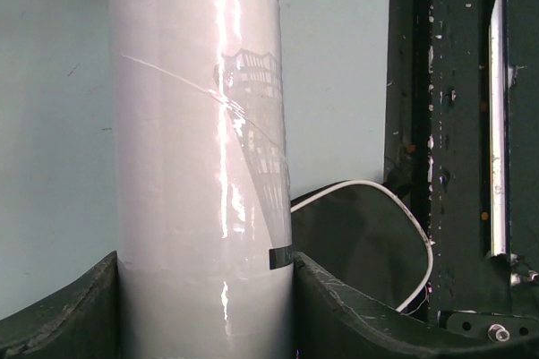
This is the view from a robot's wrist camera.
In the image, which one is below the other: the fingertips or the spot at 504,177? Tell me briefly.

In the image, the fingertips are below the spot at 504,177.

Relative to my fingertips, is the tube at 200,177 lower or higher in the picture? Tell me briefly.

In the picture, the tube at 200,177 appears higher than the fingertips.

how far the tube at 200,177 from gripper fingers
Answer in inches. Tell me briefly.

The tube at 200,177 sits 2.0in from the gripper's fingertips.

